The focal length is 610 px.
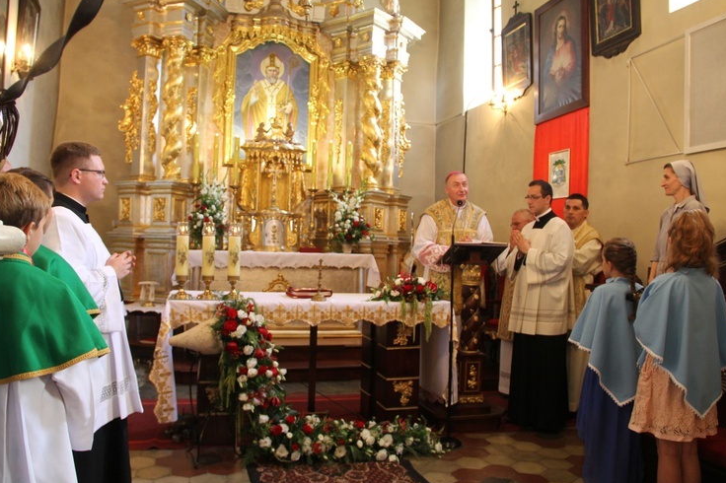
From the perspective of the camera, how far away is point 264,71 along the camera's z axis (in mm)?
9984

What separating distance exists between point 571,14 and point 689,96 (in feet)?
8.08

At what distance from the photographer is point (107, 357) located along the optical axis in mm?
3176

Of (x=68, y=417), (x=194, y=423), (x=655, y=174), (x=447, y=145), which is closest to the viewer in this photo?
(x=68, y=417)

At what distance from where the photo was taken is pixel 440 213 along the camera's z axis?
20.0 ft

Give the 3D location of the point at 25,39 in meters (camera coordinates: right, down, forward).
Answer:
(-3.81, -2.28, 6.88)

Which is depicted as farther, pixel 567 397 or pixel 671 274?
pixel 567 397

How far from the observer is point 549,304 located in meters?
5.47

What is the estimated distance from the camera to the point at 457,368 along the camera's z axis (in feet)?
17.8

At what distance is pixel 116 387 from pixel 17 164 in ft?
20.5

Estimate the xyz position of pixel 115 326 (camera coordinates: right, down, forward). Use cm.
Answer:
(-131, 45, 322)

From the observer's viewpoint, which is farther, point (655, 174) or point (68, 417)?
point (655, 174)

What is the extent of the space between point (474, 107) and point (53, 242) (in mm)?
8443

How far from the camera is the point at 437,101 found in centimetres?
1171

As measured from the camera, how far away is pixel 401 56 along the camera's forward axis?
33.2ft

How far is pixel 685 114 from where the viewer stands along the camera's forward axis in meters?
5.90

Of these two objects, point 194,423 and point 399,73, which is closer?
point 194,423

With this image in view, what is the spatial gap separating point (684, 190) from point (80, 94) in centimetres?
911

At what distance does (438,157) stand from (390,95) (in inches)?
81.3

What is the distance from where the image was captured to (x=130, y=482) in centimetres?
320

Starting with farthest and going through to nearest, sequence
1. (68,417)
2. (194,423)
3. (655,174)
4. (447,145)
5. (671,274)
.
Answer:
(447,145)
(655,174)
(194,423)
(671,274)
(68,417)

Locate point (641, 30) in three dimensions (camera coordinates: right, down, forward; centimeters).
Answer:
(305, -232, 666)

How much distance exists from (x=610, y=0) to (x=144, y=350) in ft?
22.9
